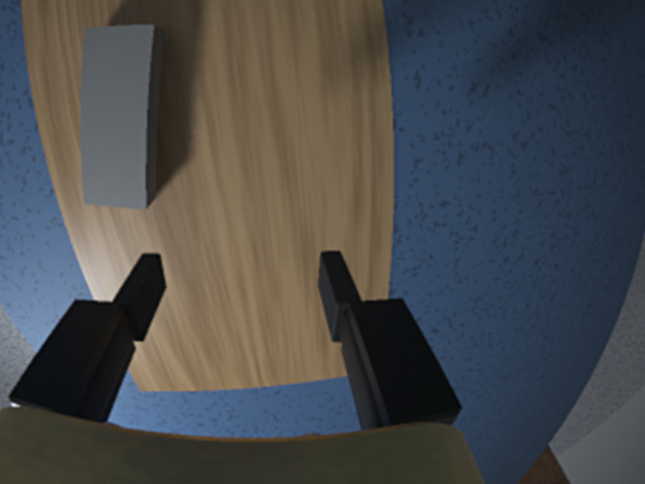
Question: How far from the camera would you say the block at (119, 115) is?
Answer: 0.13m

Question: What's the range from the camera to the point at (34, 64)?
Answer: 0.12m

Question: is the point at (345, 57) further away than 0.1m from cam
Answer: Yes

Question: need distance the point at (546, 136) to the block at (119, 115)
Answer: 0.28m

Question: Give the depth of the point at (546, 136) relative to the camera.
Answer: 0.20m

Question: The point at (30, 217) vs the point at (560, 127), which is nearer the lens?
Answer: The point at (30, 217)

